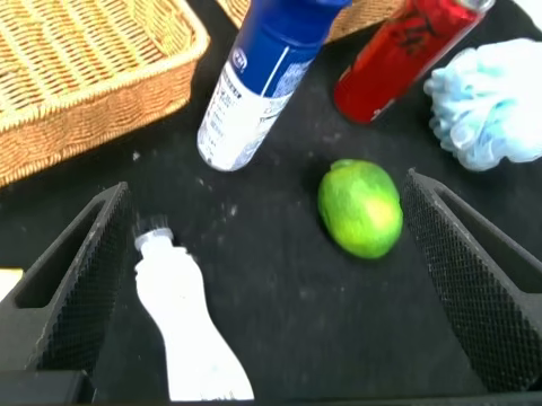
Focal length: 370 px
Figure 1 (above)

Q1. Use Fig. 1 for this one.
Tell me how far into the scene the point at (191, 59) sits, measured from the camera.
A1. 263 millimeters

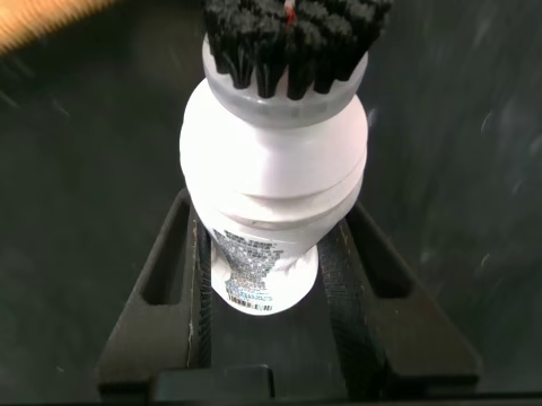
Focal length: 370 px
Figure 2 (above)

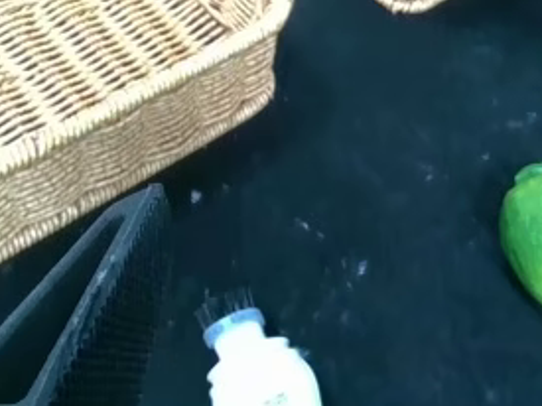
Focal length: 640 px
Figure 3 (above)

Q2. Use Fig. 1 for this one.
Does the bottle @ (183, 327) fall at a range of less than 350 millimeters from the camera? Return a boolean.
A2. true

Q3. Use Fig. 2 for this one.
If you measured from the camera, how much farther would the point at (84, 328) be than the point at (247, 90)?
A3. 129 millimeters

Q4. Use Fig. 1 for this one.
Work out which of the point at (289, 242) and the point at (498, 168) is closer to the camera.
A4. the point at (289, 242)

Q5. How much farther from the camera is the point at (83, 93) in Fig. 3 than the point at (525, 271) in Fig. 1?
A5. 256 millimeters

